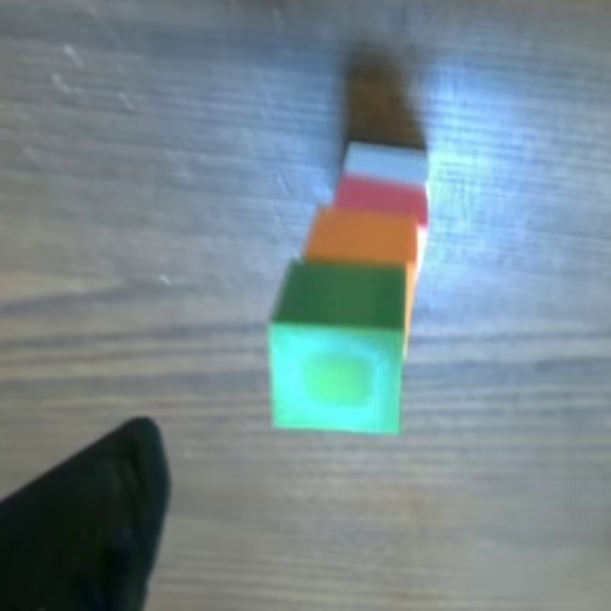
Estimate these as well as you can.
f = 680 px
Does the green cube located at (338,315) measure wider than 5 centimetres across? no
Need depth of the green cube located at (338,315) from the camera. Somewhere near 13.7 centimetres.
